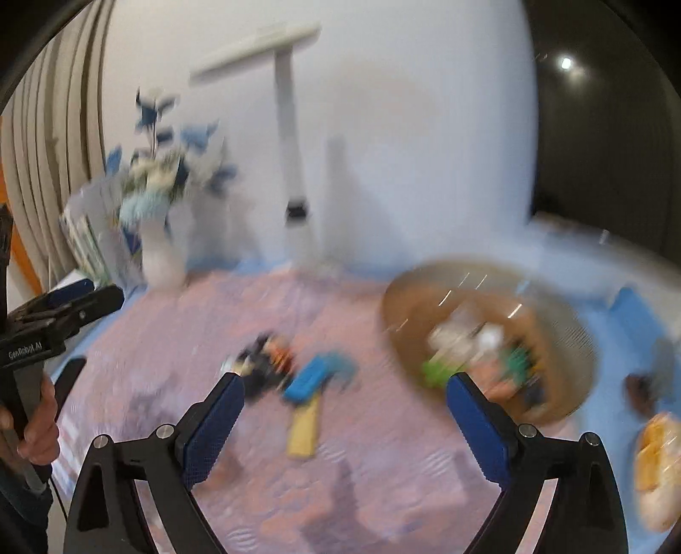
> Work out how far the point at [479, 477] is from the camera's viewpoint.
Roughly 17.8 centimeters.
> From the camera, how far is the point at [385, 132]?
Roughly 35.9 centimeters.
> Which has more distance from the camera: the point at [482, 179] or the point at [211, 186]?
The point at [211, 186].
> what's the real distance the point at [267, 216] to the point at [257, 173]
Roughly 9.3 centimeters.
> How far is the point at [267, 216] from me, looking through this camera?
Roughly 50.0 centimeters.
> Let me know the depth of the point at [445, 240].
Roughly 44.5 centimeters.
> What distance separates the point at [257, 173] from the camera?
Roughly 44.8 centimeters.
